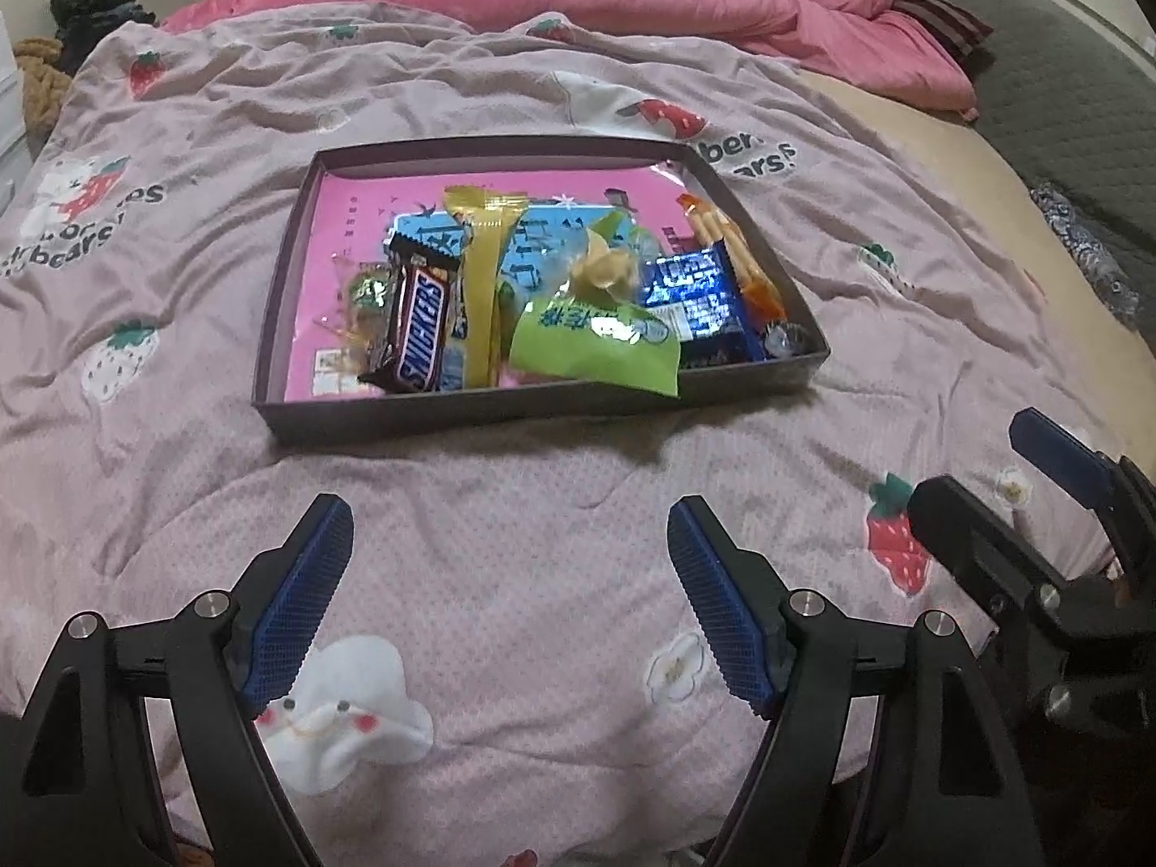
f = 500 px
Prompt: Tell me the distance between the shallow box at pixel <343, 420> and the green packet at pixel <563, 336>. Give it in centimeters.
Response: 10.7

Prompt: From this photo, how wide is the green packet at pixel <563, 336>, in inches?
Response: 1.3

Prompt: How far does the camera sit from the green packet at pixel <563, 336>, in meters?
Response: 0.227

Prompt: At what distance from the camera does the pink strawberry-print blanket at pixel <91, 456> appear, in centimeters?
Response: 20.0

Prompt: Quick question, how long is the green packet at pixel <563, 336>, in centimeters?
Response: 7.7

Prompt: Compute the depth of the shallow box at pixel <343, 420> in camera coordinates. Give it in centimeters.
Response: 21.4

